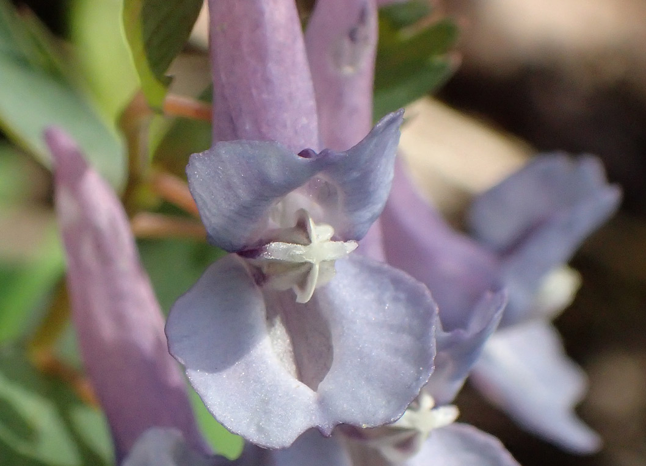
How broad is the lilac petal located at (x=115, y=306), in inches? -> 0.2 in
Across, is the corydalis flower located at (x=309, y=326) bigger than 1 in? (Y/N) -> N
